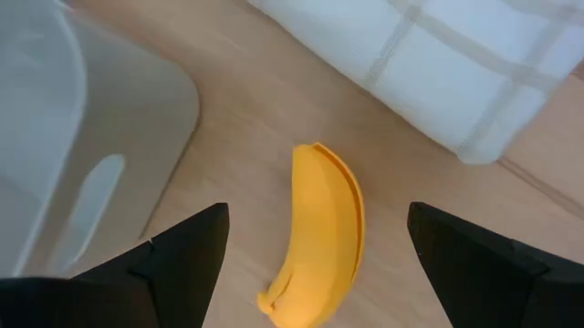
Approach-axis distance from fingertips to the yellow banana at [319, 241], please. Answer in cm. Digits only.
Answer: 2.0
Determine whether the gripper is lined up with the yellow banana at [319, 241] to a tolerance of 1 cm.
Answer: no
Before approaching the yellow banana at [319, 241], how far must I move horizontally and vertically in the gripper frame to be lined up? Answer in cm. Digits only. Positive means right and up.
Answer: 0.2, -2.4
